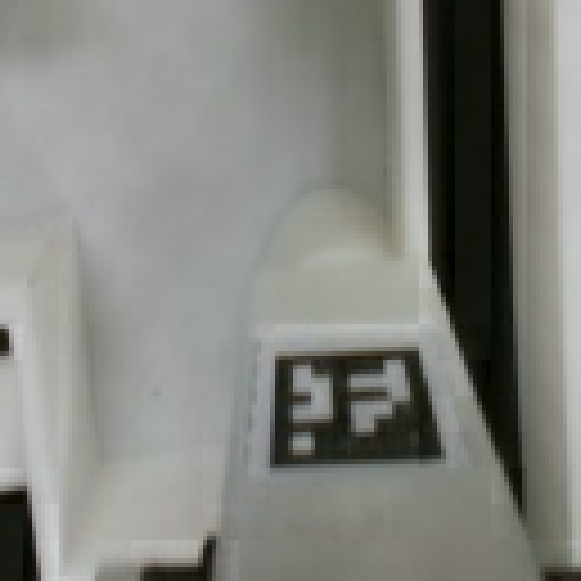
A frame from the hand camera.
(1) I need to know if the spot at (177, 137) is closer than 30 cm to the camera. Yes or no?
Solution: Yes.
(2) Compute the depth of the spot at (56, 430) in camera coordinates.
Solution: 13.1 cm.
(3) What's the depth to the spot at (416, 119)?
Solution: 11.8 cm.
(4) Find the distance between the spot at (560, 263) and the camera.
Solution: 12.1 cm.
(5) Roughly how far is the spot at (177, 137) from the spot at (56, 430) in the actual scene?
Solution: 3.9 cm.
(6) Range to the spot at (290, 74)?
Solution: 14.0 cm.
